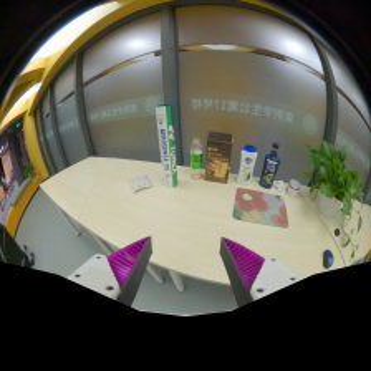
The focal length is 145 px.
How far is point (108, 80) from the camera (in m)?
0.73
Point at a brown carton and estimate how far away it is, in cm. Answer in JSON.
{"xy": [219, 158], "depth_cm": 64.9}
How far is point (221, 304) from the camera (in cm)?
78.4
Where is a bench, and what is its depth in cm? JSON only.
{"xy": [149, 207], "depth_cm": 60.3}
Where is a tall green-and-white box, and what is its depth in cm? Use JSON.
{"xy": [166, 146], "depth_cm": 58.2}
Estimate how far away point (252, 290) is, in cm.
6.2
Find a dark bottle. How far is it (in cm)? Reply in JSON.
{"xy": [270, 166], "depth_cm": 59.9}
